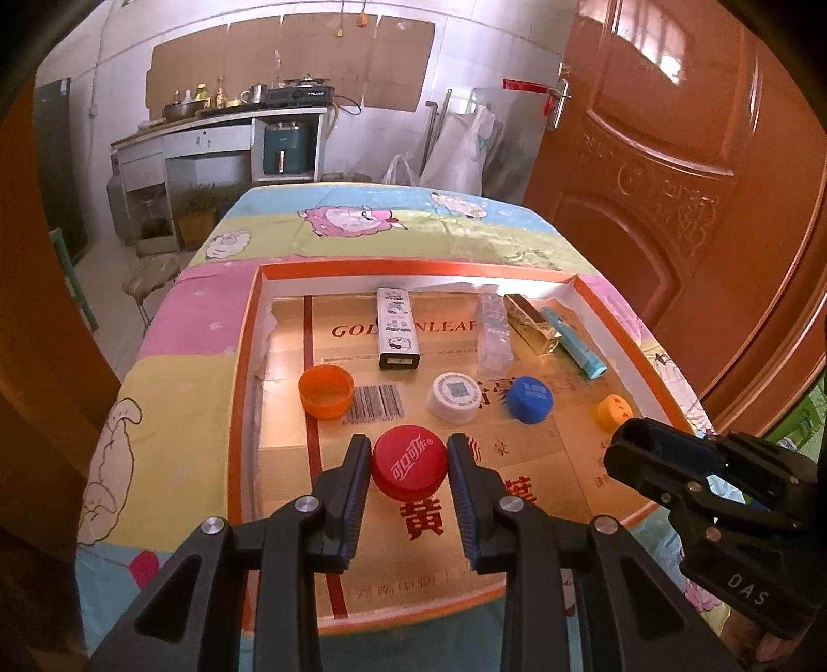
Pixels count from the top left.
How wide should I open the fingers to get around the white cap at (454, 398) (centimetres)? 2.8 cm
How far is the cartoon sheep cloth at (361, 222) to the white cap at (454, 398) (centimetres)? 28.0 cm
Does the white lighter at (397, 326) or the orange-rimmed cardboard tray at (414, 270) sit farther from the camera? the orange-rimmed cardboard tray
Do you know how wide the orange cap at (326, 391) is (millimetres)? 29 mm
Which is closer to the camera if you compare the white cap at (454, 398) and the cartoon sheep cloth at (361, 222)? the white cap
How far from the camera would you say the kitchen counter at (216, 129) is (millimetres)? 944 mm
